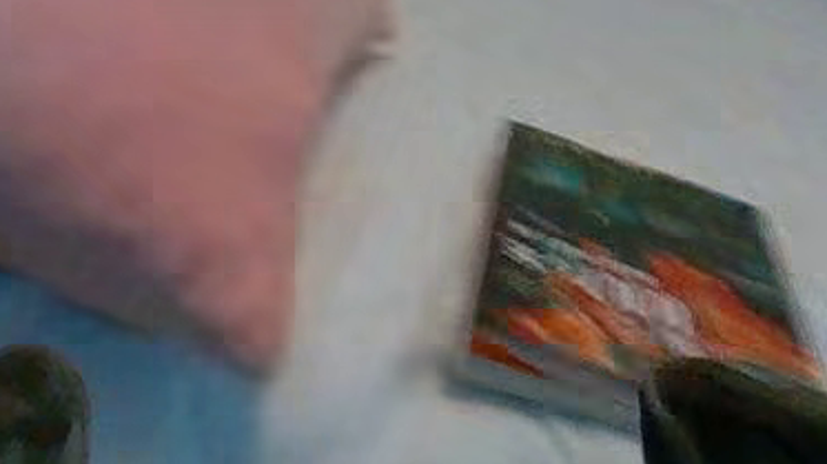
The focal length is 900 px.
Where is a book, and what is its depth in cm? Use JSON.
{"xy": [630, 276], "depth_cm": 37.9}
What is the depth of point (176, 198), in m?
0.26
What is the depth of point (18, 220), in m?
0.26
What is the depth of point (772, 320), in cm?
38.2
